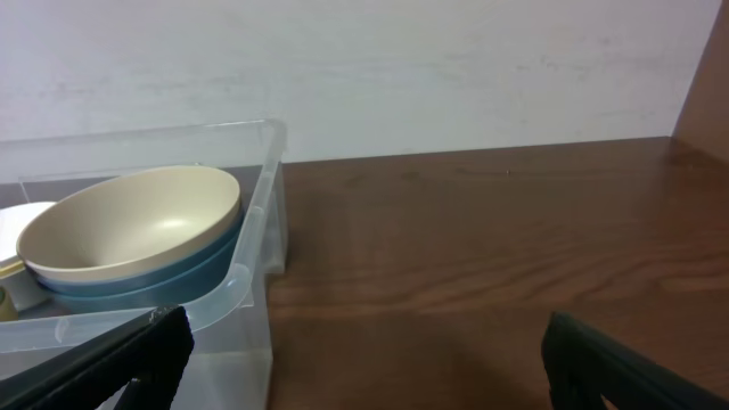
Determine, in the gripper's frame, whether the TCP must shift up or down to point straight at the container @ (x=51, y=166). down
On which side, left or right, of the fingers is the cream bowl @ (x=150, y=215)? left
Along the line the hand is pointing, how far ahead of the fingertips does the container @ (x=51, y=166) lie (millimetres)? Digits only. 292
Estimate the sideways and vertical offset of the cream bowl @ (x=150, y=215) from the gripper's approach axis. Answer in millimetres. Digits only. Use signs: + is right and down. -210, 91
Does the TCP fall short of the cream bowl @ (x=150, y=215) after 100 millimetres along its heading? Yes
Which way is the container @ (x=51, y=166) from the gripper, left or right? left
